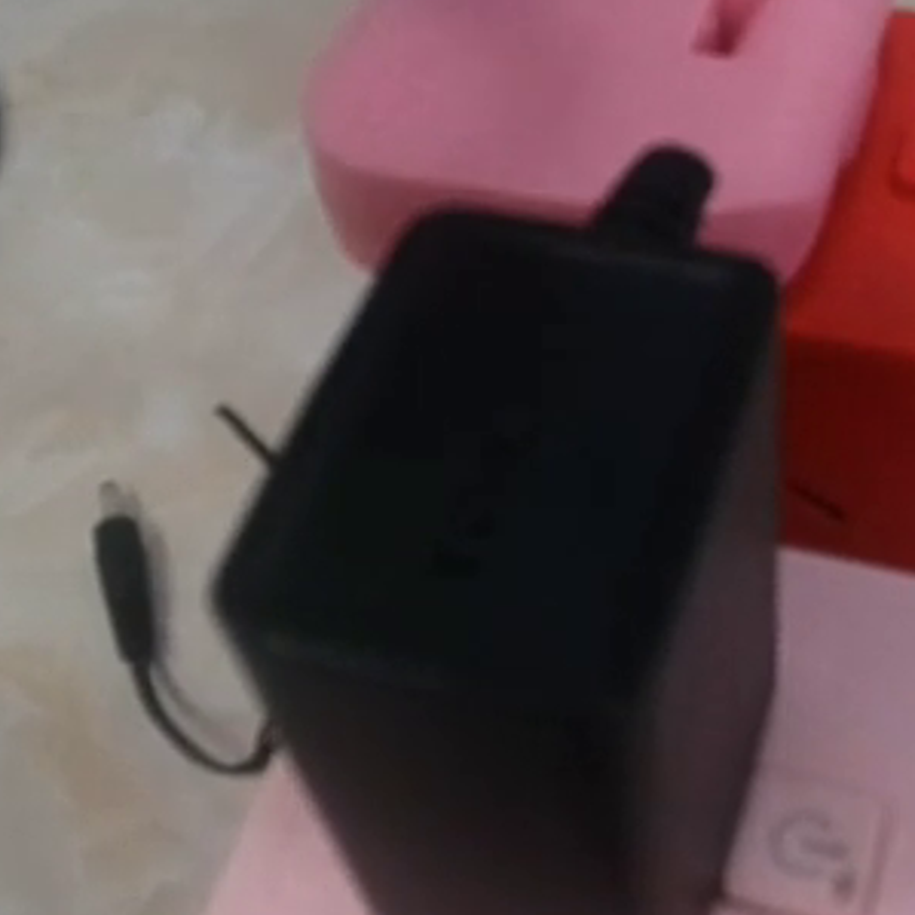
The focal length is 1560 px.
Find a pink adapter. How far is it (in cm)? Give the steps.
Position in the image: (582, 10)
Edge pixels: (330, 55), (874, 71)
Apparent span = sqrt((874 - 330)**2 + (71 - 55)**2) = 544 px
Actual span ~ 6.0 cm
Depth = focal length * actual span / apparent span = 1560 * 6.0 / 544 = 17.2 cm
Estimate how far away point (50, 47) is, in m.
0.34
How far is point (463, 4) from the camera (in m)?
0.17
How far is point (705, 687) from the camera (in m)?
0.10
